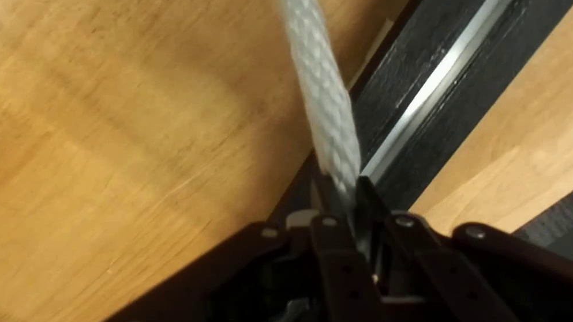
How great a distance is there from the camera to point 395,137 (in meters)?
0.225

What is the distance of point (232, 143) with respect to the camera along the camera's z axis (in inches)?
10.87

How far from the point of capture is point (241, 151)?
28.0cm

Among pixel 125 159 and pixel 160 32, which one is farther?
pixel 125 159

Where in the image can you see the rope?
(321, 83)

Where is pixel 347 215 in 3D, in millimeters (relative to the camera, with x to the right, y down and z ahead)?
(22, 20, 154)

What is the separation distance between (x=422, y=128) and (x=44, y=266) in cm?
27.4

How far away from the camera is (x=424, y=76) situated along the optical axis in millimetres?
211

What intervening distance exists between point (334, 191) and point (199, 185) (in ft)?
0.506

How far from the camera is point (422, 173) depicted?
23.9cm

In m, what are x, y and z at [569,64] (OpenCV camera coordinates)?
(0.185, -0.063, 0.286)

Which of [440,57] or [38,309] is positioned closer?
[440,57]

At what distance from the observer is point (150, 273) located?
31.6 centimetres

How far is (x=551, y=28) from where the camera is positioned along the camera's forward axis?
8.26 inches

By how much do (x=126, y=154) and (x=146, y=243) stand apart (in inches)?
2.86

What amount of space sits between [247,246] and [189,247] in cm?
21.0

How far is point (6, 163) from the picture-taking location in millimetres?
260

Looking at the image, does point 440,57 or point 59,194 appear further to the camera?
point 59,194
